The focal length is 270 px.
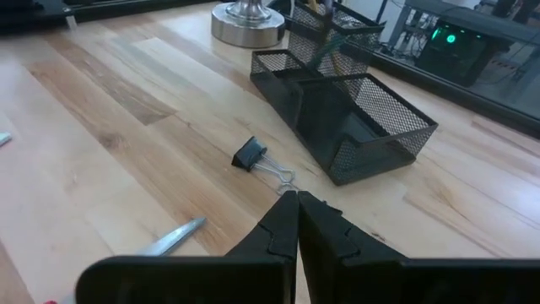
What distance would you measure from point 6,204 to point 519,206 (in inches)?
17.42

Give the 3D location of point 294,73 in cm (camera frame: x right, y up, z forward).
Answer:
(3.1, 10.7, 36.2)

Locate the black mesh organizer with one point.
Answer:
(346, 127)

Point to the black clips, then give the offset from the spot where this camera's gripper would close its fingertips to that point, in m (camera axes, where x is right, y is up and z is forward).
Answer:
(251, 154), offset (-0.029, 0.018, 0.146)

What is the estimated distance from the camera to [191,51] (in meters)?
0.415

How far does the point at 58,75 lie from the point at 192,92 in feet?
0.516

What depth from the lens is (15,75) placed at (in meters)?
0.309

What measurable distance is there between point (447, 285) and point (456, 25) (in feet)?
9.675

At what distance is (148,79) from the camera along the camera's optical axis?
34.2 cm

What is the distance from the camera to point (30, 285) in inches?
6.35

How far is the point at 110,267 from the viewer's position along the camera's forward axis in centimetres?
3.5

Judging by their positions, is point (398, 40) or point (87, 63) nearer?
point (87, 63)

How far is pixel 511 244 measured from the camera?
233mm

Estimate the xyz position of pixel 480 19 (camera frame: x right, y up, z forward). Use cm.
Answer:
(168.6, 107.8, 218.6)

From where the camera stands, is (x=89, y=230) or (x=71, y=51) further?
(x=71, y=51)

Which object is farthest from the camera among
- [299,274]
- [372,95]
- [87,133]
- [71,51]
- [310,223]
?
[71,51]

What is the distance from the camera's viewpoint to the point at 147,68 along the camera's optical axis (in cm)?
36.0

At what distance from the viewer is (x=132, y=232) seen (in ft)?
0.636

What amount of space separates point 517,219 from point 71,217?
380 millimetres
